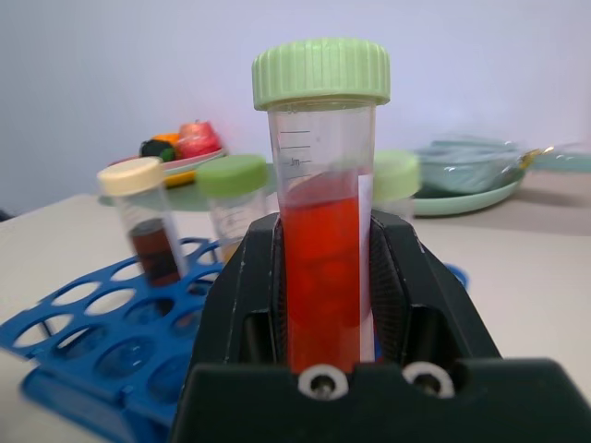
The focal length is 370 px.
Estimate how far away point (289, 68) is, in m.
0.073
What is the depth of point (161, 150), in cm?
67.8
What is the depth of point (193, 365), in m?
0.066
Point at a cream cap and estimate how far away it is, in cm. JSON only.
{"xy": [130, 177], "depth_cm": 19.4}
